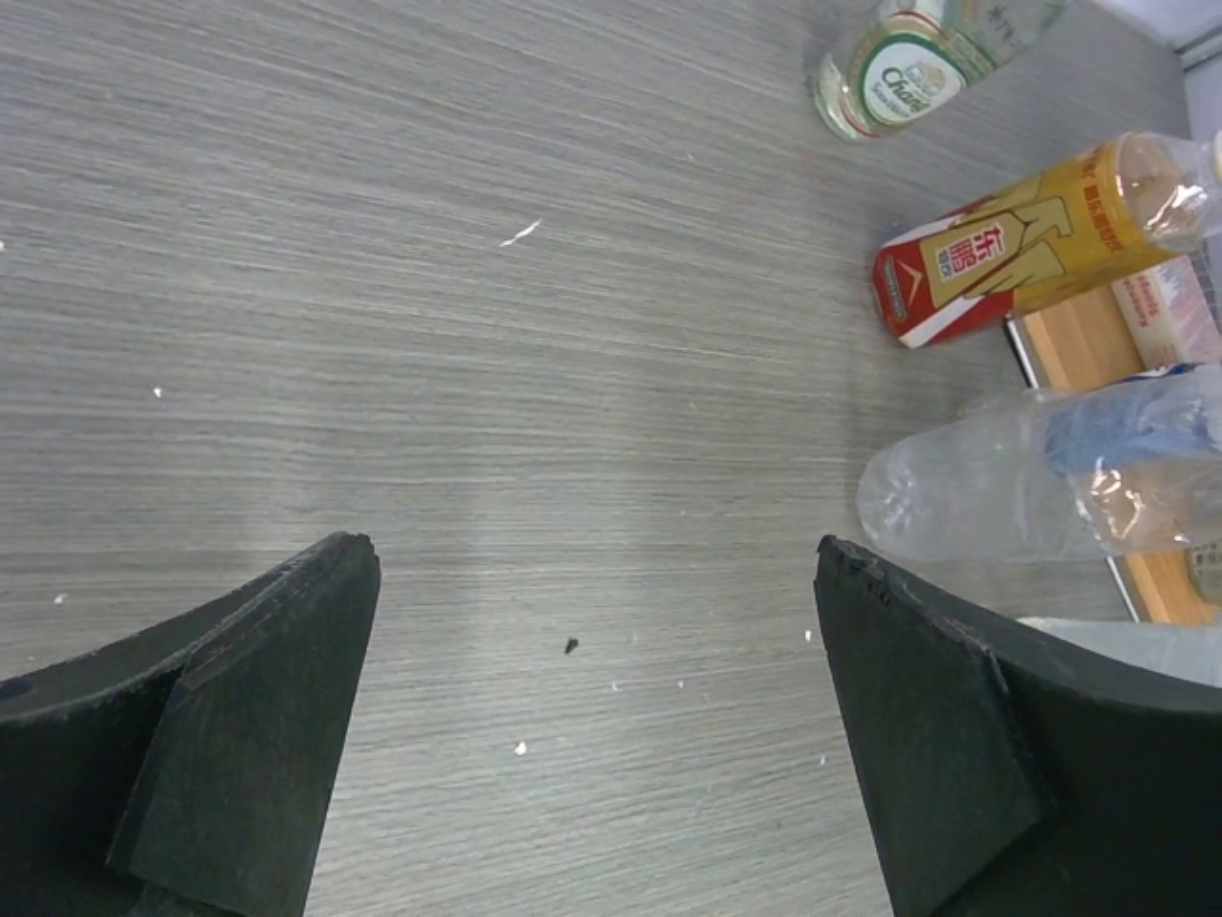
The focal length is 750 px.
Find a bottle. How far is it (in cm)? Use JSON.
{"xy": [1135, 201], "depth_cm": 32.0}
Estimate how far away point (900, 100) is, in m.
0.403
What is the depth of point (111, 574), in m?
0.241
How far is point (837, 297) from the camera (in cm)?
42.5
